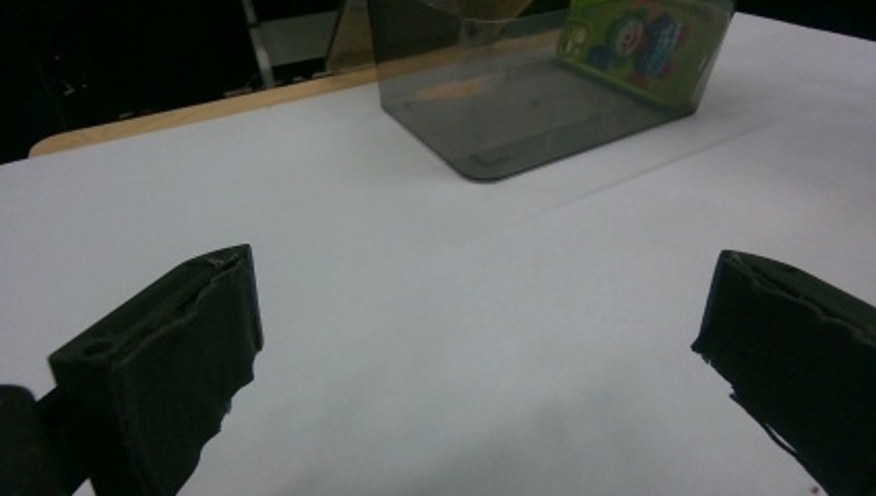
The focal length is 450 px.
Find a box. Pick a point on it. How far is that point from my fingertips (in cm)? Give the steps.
Where the fingertips would meet: at (476, 278), depth: about 11.4 cm
Box: at (515, 89), depth: about 26.0 cm
Ahead = object depth - fingertip depth = 26.0 - 11.4 = 14.6 cm
Right of the fingertips: about 3.5 cm
Down from the fingertips: about -10.0 cm
Distance = sqrt(ahead^2 + right^2 + down^2) = sqrt(14.6^2 + 3.5^2 + (-10.0)^2) = 18.0 cm
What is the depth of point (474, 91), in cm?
25.5
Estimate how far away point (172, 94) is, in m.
1.522
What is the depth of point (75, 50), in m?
1.377
